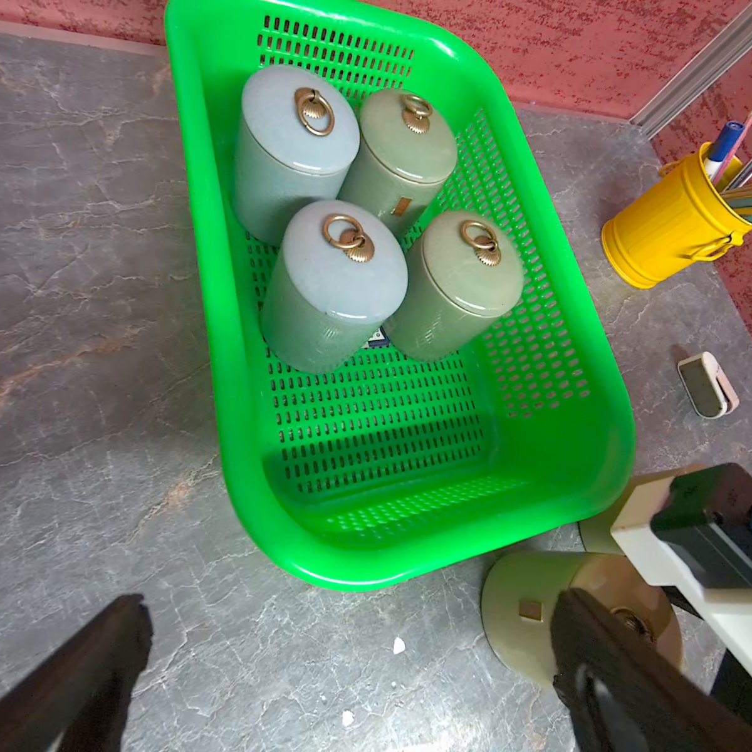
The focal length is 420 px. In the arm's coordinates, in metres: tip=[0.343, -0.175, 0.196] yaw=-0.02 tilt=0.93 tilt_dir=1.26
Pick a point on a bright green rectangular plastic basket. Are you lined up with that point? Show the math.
Bright green rectangular plastic basket: pixel (395, 465)
Spot straight below the gripper: (241, 585)
Error right in the picture ≈ 0.104 m
Error up in the picture ≈ 0.074 m
Picture right, in the arm's axes = (cos(yaw), sin(yaw)) = (cos(-0.02), sin(-0.02)) = (1.000, -0.020)
Picture up, in the arm's axes = (-sin(yaw), cos(yaw)) = (0.020, 1.000)
Move = error right × picture right + error up × picture up = 0.104 × (1.000, -0.020) + 0.074 × (0.020, 1.000) = (0.105, 0.072) m
Target = tip + move = (0.343, -0.175) + (0.105, 0.072) = (0.448, -0.103) m
Length of the move = √(0.105² + 0.072²) = 0.127 m
Lined up (within 0.02 m)? 0.127 ≥ 0.02, so no
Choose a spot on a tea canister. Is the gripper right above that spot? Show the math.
Tea canister: pixel (299, 129)
Spot straight below the gripper: (241, 585)
Error right in the picture ≈ -0.002 m
Error up in the picture ≈ 0.244 m
Picture right, in the arm's axes = (cos(yaw), sin(yaw)) = (cos(-0.02), sin(-0.02)) = (1.000, -0.020)
Picture up, in the arm's axes = (-sin(yaw), cos(yaw)) = (0.020, 1.000)
Move = error right × picture right + error up × picture up = -0.002 × (1.000, -0.020) + 0.244 × (0.020, 1.000) = (0.003, 0.244) m
Target = tip + move = (0.343, -0.175) + (0.003, 0.244) = (0.346, 0.069) m
Length of the move = √(0.003² + 0.244²) = 0.244 m
Lined up (within 0.02 m)? 0.244 ≥ 0.02, so no
